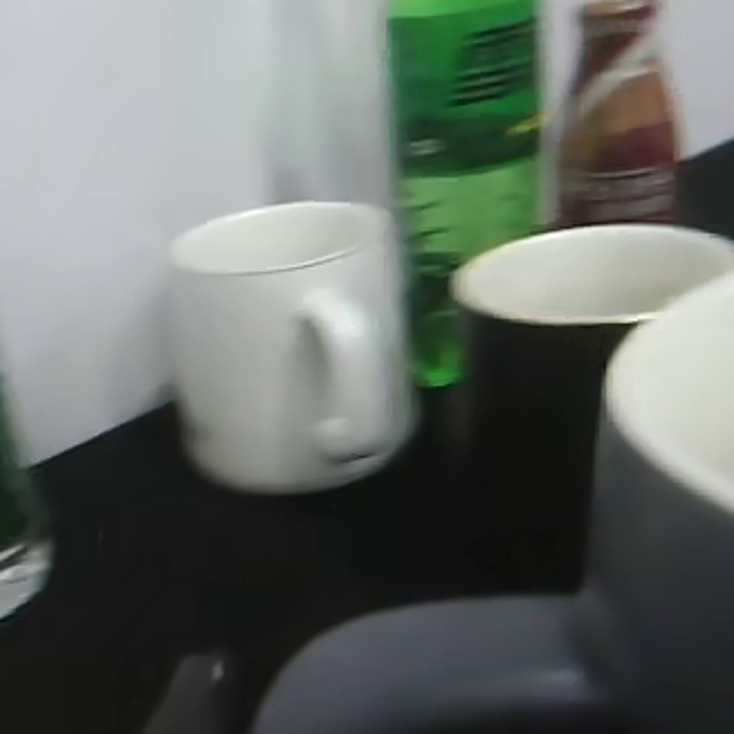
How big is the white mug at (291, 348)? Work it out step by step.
Actual span ≈ 8.6 cm
Endpoints: (171, 361), (405, 336)
Span in the image = √((405 − 171)² + (361 − 336)²) = 235 px
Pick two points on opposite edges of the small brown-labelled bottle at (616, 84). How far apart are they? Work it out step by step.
Actual span ≈ 3.8 cm
Endpoints: (573, 84), (667, 84)
Span in the image = 667 − 573 = 94 px
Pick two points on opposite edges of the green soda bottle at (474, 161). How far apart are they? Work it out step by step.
Actual span ≈ 5.2 cm
Endpoints: (400, 164), (539, 159)
Span in the image = √((539 − 400)² + (164 − 159)²) = 139 px
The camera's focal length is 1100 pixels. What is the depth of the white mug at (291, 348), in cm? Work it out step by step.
Depth = focal length × actual span ÷ span in the image = 1100 × 8.6 ÷ 235 = 40.3 cm
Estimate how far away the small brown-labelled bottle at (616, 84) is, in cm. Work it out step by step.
Depth = focal length × actual span ÷ span in the image = 1100 × 3.8 ÷ 94 = 44.5 cm
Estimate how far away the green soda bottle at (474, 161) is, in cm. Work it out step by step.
Depth = focal length × actual span ÷ span in the image = 1100 × 5.2 ÷ 139 = 41.2 cm
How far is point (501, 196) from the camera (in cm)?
41.7
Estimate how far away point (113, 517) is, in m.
0.395
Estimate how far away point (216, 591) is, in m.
0.343
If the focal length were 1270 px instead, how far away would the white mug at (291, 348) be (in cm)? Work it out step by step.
Depth = focal length × actual span ÷ span in the image = 1270 × 8.6 ÷ 235 = 46.5 cm
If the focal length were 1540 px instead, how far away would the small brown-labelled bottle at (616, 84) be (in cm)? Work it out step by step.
Depth = focal length × actual span ÷ span in the image = 1540 × 3.8 ÷ 94 = 62.3 cm
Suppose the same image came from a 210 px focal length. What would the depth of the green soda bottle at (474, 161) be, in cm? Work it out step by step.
Depth = focal length × actual span ÷ span in the image = 210 × 5.2 ÷ 139 = 7.9 cm
